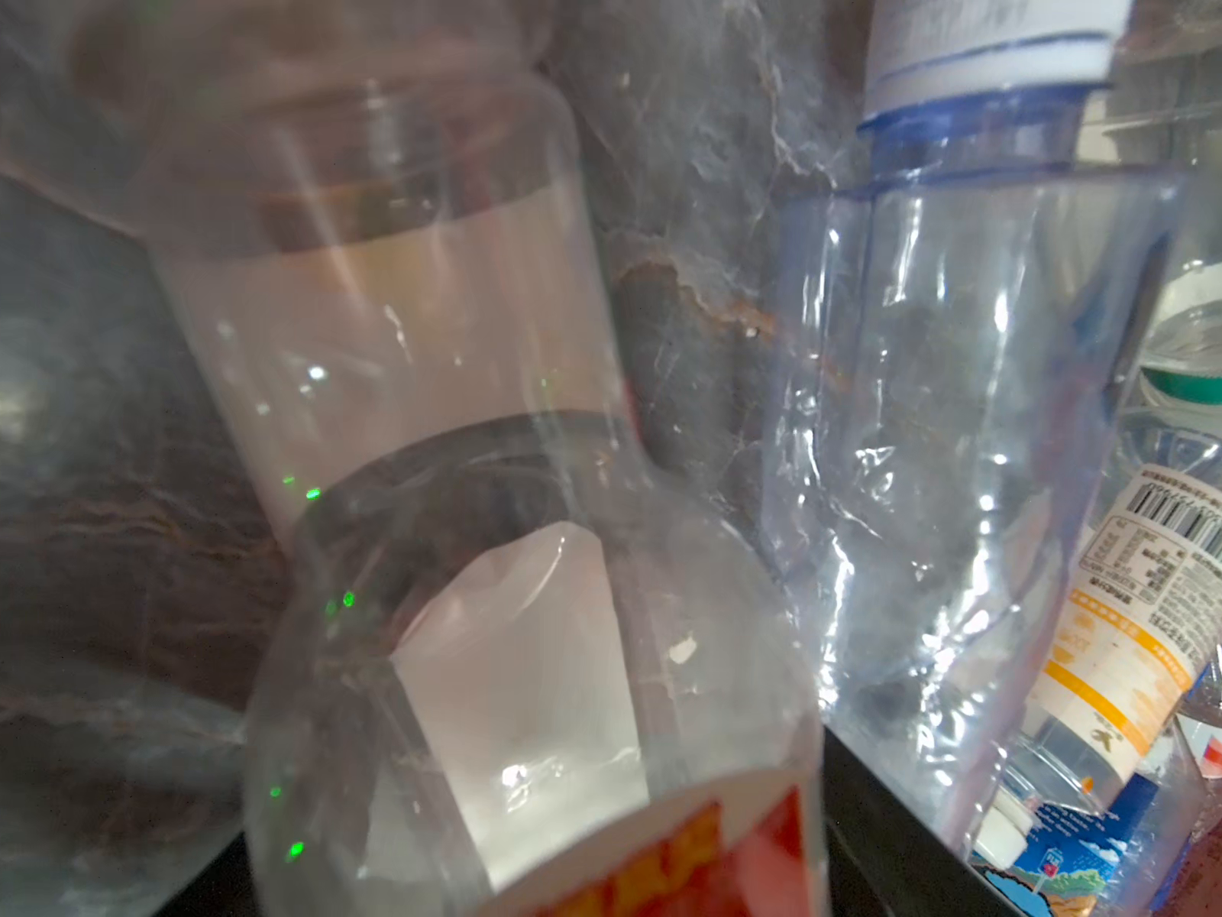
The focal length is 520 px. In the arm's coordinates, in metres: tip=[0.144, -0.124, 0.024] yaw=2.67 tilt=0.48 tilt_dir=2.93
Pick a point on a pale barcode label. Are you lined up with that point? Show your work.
Pale barcode label: at (1165, 507)
Spot straight below the gripper: (533, 676)
Error right in the picture ≈ 0.196 m
Error up in the picture ≈ 0.012 m
Picture right, in the arm's axes = (cos(yaw), sin(yaw)) = (cos(2.67), sin(2.67)) = (-0.891, 0.454)
Picture up, in the arm's axes = (-sin(yaw), cos(yaw)) = (-0.454, -0.891)
Move = error right × picture right + error up × picture up = 0.196 × (-0.891, 0.454) + 0.012 × (-0.454, -0.891) = (-0.180, 0.078) m
New position = tip + move = (0.144, -0.124) + (-0.180, 0.078) = (-0.036, -0.046) m
Length of the move = √((-0.180)² + 0.078²) = 0.196 m
Lined up (within 0.02 m)? 0.196 ≥ 0.02, so no
